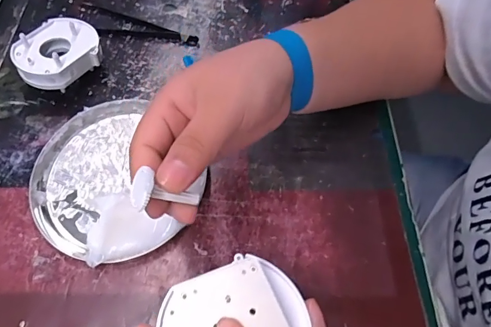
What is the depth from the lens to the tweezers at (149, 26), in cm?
38.5
